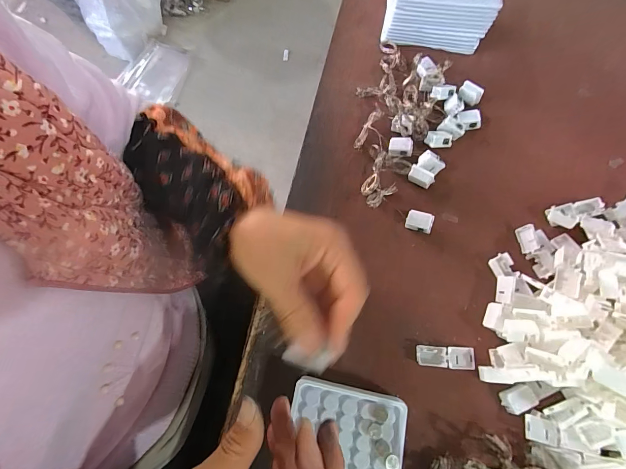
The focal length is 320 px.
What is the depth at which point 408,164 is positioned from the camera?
0.370m

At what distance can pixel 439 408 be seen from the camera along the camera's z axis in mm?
292

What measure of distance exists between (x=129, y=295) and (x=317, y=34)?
150.2 cm

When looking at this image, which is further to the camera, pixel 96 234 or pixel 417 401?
pixel 417 401

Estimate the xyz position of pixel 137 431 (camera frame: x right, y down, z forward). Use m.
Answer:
(-0.166, 0.186, 0.300)

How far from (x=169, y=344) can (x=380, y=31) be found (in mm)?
487

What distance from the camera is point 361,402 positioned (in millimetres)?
269

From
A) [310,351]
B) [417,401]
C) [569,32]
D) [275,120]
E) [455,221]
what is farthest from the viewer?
[275,120]

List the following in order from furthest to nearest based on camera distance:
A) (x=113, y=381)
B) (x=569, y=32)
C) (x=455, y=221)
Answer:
(x=569, y=32) > (x=455, y=221) > (x=113, y=381)

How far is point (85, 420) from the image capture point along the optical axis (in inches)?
8.61

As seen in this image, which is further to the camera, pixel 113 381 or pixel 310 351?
pixel 113 381

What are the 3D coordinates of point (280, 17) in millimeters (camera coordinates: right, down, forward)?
(-158, -1047, 1527)

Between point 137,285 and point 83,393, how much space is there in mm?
78

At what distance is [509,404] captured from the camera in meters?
0.284

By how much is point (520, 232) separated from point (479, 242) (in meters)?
0.044

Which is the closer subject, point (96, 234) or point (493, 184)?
point (96, 234)

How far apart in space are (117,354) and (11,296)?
0.091 metres

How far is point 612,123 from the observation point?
1.325ft

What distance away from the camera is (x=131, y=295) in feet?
0.792

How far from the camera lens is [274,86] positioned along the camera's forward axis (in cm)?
137.1

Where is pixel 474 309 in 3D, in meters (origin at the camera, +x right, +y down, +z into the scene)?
(0.165, 0.077, 0.324)

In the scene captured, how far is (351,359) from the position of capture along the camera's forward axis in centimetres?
30.4

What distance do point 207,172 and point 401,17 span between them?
348 mm
